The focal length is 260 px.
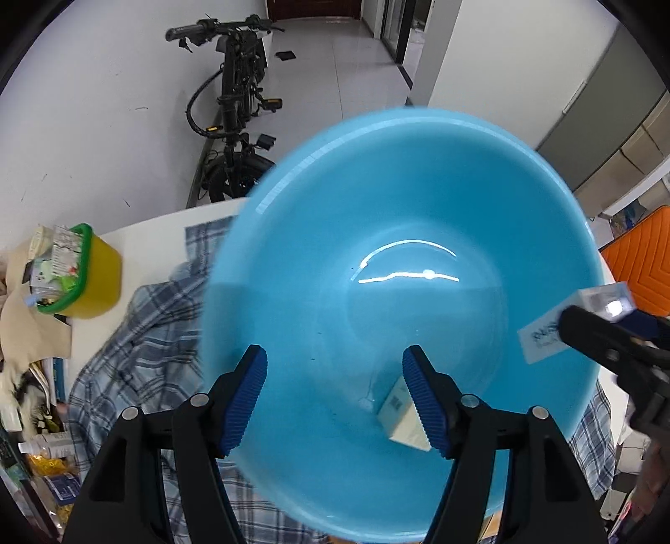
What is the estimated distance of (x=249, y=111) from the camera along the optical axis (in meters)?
1.01

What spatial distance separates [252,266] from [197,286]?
0.518 feet

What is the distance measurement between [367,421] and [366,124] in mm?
238

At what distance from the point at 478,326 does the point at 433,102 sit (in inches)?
55.36

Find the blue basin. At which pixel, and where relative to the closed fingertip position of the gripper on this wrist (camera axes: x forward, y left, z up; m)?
[293, 260], offset (0.024, 0.025, 0.048)

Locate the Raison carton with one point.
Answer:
(545, 339)

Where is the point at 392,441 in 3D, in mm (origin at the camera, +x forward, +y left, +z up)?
(200, -53, -146)

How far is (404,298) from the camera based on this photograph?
0.773ft

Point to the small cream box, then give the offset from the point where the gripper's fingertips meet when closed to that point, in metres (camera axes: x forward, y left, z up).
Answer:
[402,414], offset (0.051, -0.055, -0.071)

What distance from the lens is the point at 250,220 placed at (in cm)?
11.6

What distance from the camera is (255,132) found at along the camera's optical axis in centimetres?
126.5

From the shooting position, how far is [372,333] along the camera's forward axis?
234 mm

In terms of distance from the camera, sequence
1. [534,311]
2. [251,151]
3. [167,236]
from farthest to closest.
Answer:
1. [251,151]
2. [167,236]
3. [534,311]

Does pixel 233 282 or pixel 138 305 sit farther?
pixel 138 305

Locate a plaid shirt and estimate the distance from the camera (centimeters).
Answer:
[147,335], 21.6 centimeters

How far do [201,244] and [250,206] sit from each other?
196 mm

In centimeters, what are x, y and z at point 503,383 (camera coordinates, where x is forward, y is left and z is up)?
(21.1, -17.5, -10.5)

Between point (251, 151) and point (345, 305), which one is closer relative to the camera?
point (345, 305)

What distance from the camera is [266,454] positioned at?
0.378 feet

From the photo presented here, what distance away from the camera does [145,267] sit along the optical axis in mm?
270

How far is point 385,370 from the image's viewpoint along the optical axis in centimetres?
23.0
